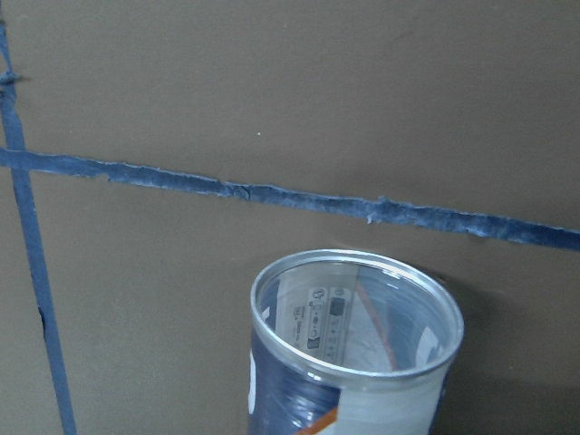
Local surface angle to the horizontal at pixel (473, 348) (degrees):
0 deg
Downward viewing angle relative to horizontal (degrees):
66 deg
